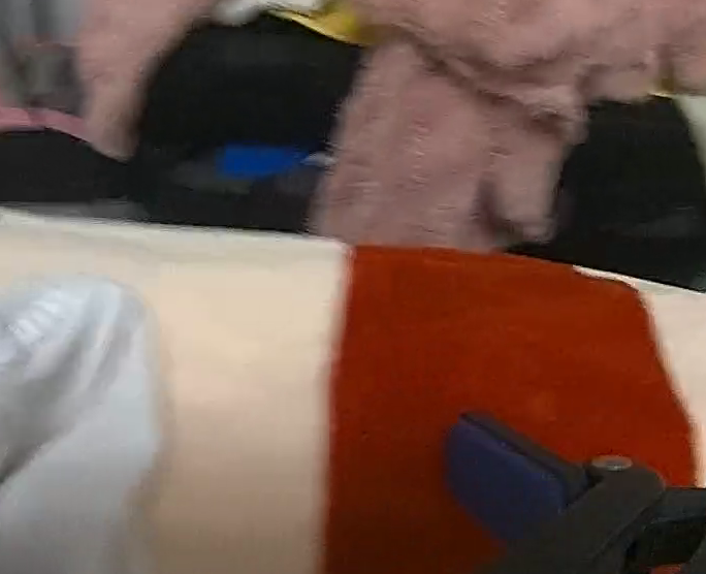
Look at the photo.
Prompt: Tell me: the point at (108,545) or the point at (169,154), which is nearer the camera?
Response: The point at (108,545).

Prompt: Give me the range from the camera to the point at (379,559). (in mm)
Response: 147 mm.

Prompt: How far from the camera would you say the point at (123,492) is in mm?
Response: 144 mm.

